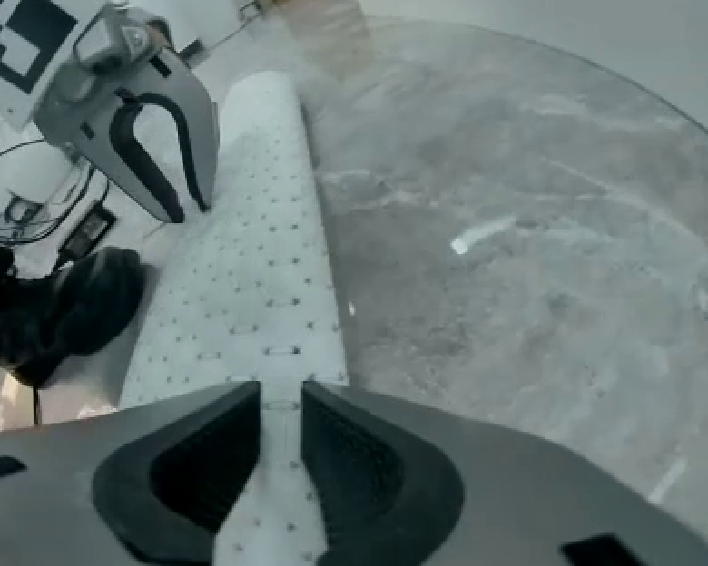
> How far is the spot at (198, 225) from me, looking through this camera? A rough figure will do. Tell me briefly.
The camera is 18 cm from the spot at (198, 225).
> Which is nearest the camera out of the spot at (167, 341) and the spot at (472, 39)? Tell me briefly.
The spot at (167, 341) is nearer.
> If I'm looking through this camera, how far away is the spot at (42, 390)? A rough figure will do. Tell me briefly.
Looks like 21 cm.
